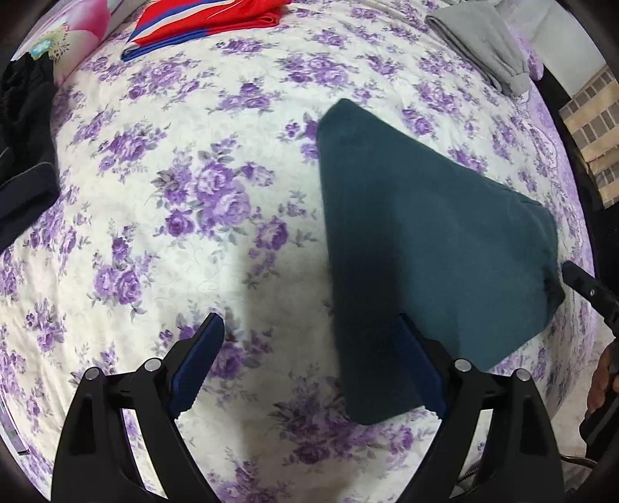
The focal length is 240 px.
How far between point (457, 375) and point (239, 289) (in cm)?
11.2

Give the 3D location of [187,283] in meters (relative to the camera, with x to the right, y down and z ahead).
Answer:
(-0.069, 0.017, 0.124)

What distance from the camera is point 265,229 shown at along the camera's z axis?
136mm

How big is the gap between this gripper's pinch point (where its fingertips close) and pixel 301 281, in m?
0.020

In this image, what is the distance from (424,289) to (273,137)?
0.140 meters

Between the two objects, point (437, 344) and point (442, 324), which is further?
point (442, 324)

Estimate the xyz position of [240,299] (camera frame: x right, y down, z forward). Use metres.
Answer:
(-0.037, 0.025, 0.126)

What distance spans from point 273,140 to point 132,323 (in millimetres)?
152

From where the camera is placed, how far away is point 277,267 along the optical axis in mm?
132

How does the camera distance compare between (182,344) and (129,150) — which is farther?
(129,150)

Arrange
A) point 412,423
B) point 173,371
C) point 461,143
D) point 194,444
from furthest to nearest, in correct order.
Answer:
point 461,143
point 412,423
point 194,444
point 173,371

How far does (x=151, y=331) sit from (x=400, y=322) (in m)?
0.138

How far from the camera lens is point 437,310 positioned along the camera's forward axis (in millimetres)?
128

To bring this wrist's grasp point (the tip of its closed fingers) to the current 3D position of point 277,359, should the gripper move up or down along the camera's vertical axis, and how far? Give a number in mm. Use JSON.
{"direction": "down", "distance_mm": 22}

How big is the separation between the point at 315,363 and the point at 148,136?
0.652 ft

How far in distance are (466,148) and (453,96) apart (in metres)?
0.104

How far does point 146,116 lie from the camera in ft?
0.464

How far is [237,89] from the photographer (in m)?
0.160

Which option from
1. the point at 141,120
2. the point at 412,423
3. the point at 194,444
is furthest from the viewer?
the point at 141,120

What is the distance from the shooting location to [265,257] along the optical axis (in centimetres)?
13.3

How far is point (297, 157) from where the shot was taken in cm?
14.9

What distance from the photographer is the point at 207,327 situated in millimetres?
97

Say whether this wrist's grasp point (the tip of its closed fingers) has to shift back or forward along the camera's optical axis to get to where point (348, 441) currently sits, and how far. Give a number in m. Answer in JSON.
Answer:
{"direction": "back", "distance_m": 0.019}

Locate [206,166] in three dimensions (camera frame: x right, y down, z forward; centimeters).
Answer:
(-6.7, -5.8, 14.1)

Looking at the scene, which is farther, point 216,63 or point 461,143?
point 461,143

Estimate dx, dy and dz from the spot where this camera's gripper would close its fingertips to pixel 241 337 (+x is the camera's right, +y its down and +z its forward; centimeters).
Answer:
(-3.6, 1.1, -1.0)

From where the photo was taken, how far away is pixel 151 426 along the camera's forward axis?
39 millimetres
